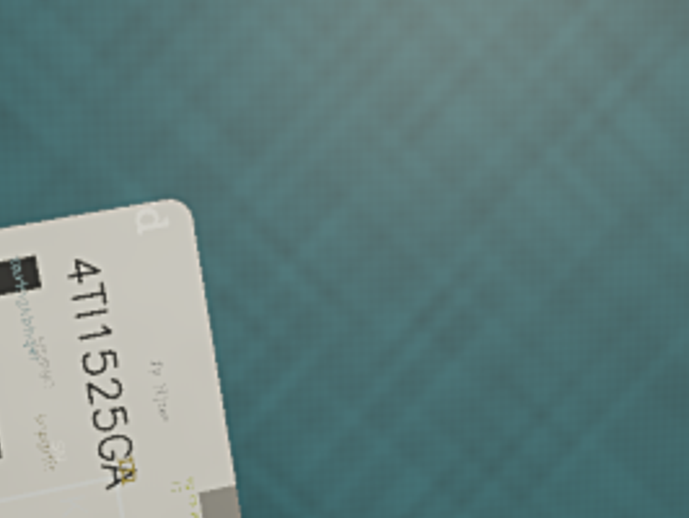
Between the card at <55, 490> and pixel <537, 348>, the one more in the foreground is the card at <55, 490>.
Looking through the camera, pixel <483, 208> is about 15.8 cm away.
The range from the camera to pixel <325, 327> is 15.2 cm.
Pixel <353, 446> lies at roughly 15.5 cm from the camera.
Pixel <146, 483> has a depth from the camera of 14.4 cm.
Between pixel <325, 327> and the card at <55, 490>, the distance is 4.6 cm.
